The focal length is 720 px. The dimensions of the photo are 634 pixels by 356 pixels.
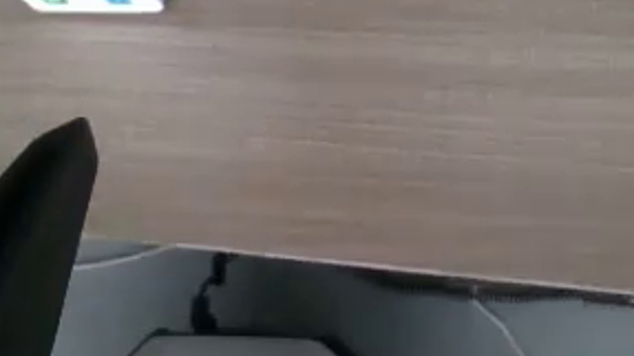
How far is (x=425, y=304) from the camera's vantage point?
111.7 centimetres

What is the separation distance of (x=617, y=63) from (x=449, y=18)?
9.6 centimetres

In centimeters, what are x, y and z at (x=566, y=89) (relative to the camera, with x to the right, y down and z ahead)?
(13.9, -4.9, 40.3)

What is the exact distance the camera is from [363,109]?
42.7 centimetres

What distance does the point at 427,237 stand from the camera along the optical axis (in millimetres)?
406

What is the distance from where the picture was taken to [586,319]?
1.07m

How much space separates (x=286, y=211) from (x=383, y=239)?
0.06 metres

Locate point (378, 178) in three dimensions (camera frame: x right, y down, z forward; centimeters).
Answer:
(3.6, 0.0, 41.8)

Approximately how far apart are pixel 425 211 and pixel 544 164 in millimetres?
70

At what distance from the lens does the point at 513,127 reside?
0.41 m

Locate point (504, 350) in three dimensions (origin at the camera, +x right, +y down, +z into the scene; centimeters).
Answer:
(28.2, 25.7, 108.5)

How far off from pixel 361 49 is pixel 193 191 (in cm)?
13.2

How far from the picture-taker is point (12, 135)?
47.7cm

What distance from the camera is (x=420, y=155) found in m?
0.41

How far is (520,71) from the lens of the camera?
0.41 m

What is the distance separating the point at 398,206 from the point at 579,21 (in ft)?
0.48

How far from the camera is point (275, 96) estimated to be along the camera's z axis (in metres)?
0.44

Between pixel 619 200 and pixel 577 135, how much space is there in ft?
0.13
